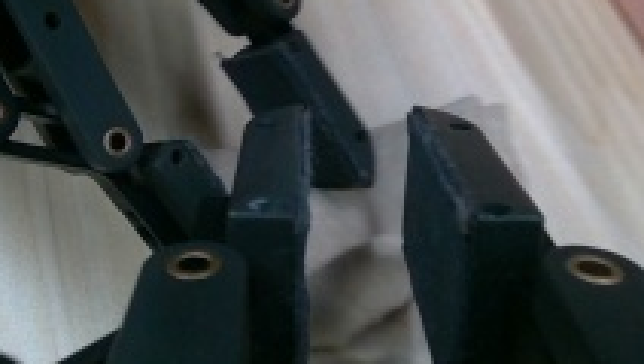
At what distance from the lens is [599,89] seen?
20.2cm

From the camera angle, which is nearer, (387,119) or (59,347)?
(59,347)

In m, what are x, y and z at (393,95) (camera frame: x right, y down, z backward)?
(0.021, -0.026, -0.194)

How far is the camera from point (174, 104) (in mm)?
186

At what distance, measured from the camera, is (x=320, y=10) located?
8.09 inches

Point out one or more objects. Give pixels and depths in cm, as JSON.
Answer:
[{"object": "sock", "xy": [363, 326], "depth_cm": 14.7}]

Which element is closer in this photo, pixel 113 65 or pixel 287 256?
pixel 287 256

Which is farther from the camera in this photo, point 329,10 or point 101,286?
point 329,10

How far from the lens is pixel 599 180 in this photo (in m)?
0.188

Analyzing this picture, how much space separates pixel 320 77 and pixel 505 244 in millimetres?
77

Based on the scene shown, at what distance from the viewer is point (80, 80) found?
0.109m

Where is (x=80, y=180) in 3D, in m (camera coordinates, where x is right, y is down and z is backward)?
(-0.064, -0.001, -0.173)

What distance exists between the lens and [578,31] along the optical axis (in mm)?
211

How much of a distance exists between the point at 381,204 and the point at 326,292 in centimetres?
3.1

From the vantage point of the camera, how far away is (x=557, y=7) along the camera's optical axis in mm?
215

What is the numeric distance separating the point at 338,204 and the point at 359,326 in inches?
1.31

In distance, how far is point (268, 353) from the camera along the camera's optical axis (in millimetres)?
76
